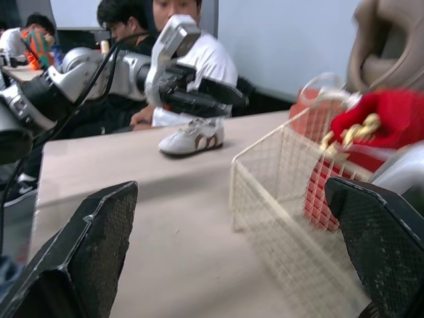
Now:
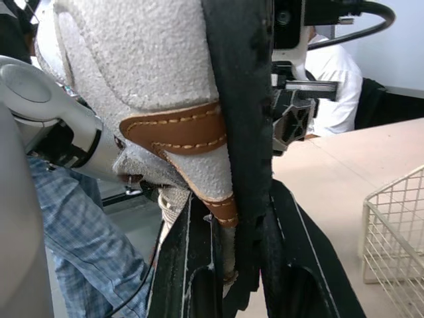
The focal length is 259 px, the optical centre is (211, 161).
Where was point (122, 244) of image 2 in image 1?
out of view
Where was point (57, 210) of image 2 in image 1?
out of view
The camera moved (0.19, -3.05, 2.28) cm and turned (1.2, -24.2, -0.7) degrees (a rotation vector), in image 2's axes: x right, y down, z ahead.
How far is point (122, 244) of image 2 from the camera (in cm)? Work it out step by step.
Match in image 1: out of view, so can't triangulate
Depth ≈ 73.2 cm
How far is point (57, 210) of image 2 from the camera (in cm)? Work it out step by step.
Match in image 1: out of view, so can't triangulate
Depth ≈ 63.7 cm
